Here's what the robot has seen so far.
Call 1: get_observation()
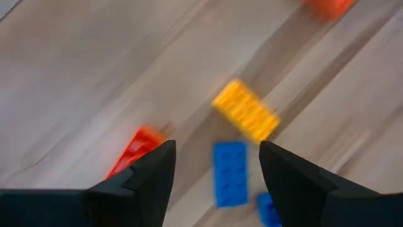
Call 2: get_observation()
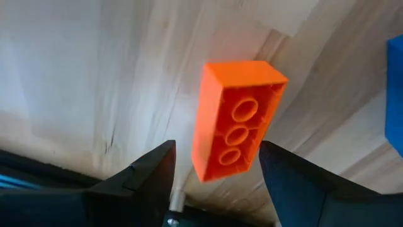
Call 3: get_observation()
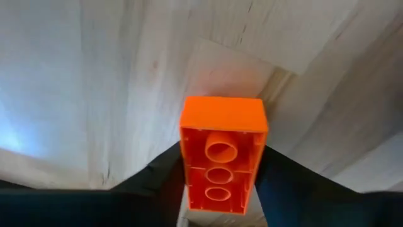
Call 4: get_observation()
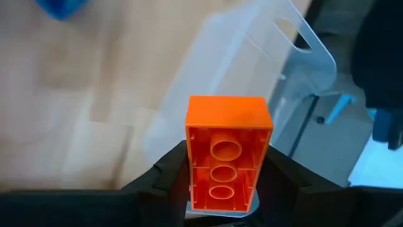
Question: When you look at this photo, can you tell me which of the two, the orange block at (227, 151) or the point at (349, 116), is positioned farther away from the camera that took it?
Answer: The point at (349, 116).

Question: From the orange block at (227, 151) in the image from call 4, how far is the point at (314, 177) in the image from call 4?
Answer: 33 mm.

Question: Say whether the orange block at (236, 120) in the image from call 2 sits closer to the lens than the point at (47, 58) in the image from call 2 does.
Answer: Yes.

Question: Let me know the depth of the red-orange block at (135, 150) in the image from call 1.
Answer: 199 mm.

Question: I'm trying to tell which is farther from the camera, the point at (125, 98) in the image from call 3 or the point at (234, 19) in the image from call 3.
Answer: The point at (125, 98) in the image from call 3.

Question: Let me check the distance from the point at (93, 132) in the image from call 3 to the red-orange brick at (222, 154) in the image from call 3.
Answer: 77 mm.

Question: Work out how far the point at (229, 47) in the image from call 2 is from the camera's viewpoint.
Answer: 96 mm.

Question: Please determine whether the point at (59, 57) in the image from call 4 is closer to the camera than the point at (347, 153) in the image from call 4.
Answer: Yes.

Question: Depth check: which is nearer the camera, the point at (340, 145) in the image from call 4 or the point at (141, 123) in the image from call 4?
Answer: The point at (141, 123) in the image from call 4.

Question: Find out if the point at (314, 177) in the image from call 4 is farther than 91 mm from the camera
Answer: No.

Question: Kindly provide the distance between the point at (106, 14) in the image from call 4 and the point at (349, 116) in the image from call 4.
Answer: 2481 mm.

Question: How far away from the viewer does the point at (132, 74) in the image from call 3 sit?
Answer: 88 mm.

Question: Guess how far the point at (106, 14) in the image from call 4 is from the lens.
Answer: 172 mm.

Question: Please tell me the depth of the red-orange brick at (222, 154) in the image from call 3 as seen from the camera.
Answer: 81 mm.

